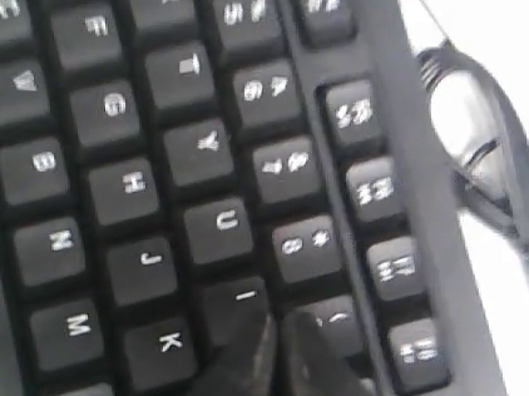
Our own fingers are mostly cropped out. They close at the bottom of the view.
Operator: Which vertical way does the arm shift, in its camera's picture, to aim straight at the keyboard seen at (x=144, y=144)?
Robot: Up
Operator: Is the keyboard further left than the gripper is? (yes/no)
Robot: Yes
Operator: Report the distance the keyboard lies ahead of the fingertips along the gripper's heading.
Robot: 4.2 cm
